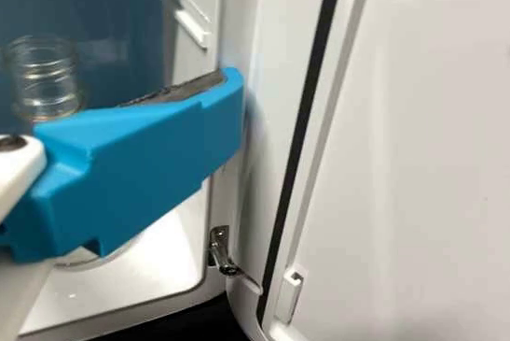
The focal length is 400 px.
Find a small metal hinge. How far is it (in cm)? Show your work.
Location: (220, 234)
Opposite edges: (215, 227), (229, 275)
Size in pixels = √((229 − 215)² + (275 − 227)²) = 50 px
True size ≈ 2.8 cm
Distance = focal length × true size / size in pixels = 400 × 2.8 / 50 = 22.4 cm
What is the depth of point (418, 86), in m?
0.128
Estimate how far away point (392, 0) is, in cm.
12.4
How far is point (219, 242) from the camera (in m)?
0.238
